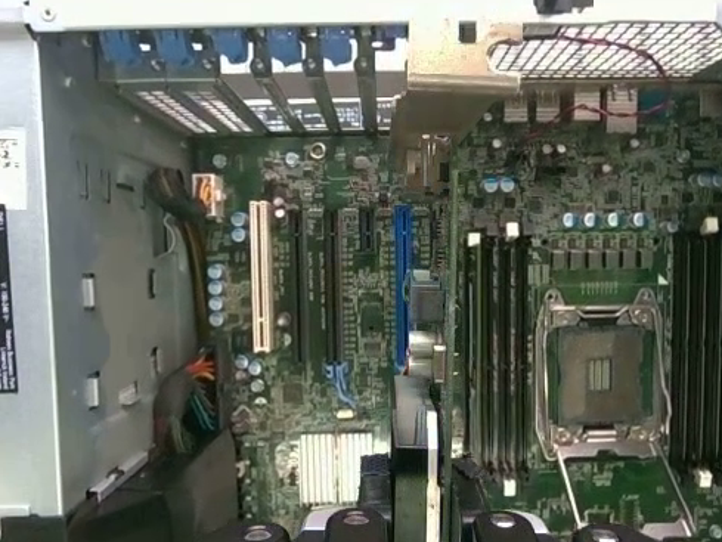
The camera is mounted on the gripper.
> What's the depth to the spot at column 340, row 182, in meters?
That's 0.341 meters.
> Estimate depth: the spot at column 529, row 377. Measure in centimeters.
Around 33.7 centimeters.
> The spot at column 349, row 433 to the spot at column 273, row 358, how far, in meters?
About 0.063 meters apart.
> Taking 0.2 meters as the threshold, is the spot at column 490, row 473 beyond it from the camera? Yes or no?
yes
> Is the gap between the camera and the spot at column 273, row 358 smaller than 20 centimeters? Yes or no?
no
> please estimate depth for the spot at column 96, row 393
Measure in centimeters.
It's roughly 22.6 centimeters from the lens.
